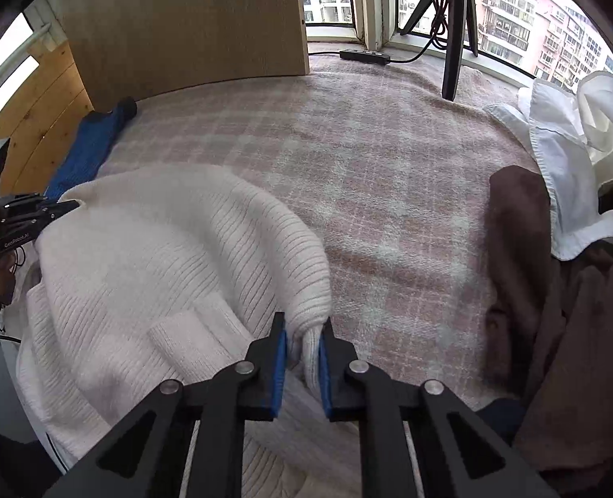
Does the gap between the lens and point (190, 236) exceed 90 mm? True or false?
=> true
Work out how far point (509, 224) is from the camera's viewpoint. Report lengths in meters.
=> I'd say 0.121 m.
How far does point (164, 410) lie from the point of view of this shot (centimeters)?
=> Point (164, 410) sits about 5.1 cm away.
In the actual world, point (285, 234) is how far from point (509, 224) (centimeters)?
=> About 14.5 cm apart.
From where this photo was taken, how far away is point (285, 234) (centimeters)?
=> Looks like 13.6 cm.
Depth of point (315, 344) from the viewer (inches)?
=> Approximately 3.9 in.
